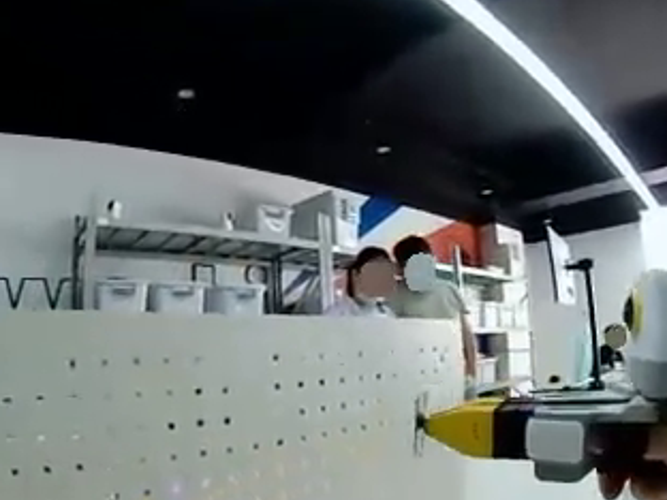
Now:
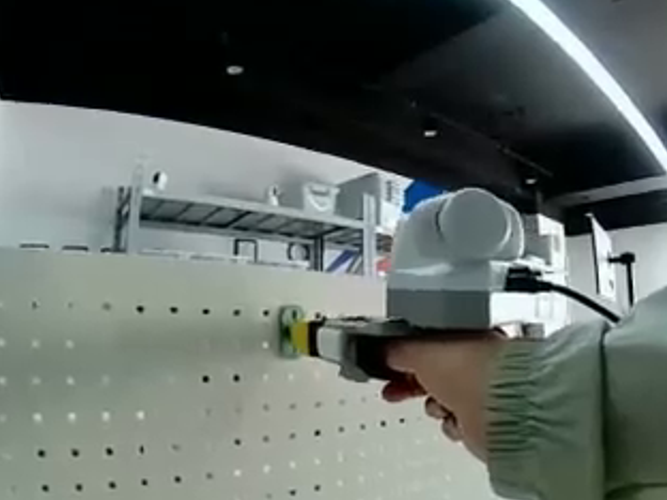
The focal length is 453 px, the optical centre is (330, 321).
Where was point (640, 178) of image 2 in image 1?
[596, 182]
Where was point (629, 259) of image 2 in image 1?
[587, 265]
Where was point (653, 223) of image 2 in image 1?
[611, 226]
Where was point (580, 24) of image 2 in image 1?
[530, 33]
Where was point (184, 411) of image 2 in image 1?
[134, 458]
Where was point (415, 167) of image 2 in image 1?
[369, 183]
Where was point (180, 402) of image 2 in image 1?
[129, 450]
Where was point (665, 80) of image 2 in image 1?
[618, 83]
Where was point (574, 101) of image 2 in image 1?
[526, 109]
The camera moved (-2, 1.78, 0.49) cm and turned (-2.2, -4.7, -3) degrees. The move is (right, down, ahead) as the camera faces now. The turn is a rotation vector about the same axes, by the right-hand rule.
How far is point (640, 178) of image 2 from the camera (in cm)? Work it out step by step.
Same point in image 1: (596, 182)
Lens distortion: too large to triangulate
Depth ≈ 411.6 cm
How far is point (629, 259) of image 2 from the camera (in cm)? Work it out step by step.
Same point in image 1: (587, 265)
Lens distortion: too large to triangulate
Depth ≈ 186.9 cm
